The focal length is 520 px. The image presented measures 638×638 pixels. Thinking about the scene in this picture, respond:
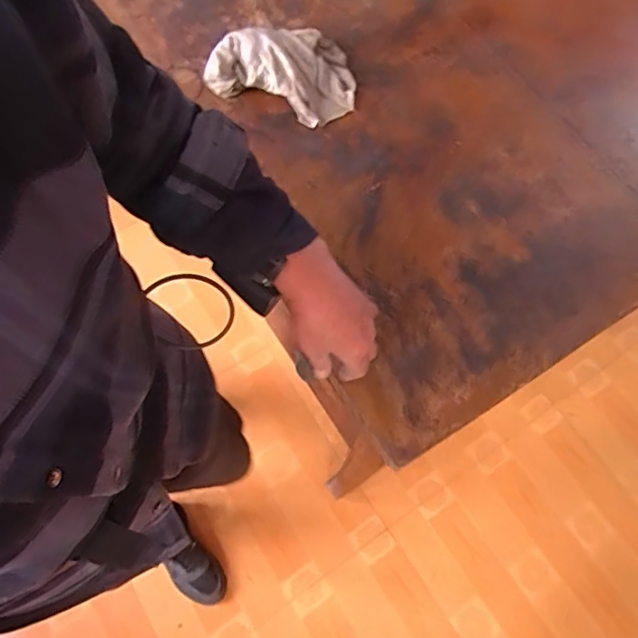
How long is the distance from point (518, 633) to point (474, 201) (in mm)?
1077

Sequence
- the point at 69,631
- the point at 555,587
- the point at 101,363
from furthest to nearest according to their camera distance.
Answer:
the point at 555,587 → the point at 69,631 → the point at 101,363

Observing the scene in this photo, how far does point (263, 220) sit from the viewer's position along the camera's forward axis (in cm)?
43.7

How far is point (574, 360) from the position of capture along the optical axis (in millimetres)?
1477

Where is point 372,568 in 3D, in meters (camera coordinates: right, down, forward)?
(0.133, 0.615, 1.283)

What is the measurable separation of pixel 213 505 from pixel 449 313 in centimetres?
91.7

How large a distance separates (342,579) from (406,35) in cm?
119.3

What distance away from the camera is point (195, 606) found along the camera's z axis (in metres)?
1.235

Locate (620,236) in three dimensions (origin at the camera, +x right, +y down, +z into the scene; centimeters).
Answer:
(43.3, -11.9, 74.8)

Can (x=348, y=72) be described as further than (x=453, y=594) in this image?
No

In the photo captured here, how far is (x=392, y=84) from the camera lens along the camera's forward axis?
2.781 feet

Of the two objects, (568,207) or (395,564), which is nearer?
(568,207)

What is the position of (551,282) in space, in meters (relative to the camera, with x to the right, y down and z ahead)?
(0.318, -0.050, 0.714)

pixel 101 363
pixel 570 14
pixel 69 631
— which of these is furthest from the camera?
pixel 69 631

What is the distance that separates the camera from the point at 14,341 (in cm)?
24.3

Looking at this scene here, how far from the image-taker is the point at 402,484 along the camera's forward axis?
1359mm

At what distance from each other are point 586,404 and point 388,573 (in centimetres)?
73.9

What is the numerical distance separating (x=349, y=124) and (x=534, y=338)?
42.4cm

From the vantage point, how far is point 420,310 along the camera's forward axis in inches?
26.86

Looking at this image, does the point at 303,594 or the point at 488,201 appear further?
the point at 303,594

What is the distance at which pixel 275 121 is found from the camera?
79.4 cm

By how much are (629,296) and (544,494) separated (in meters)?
0.855

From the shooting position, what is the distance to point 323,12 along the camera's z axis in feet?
2.994
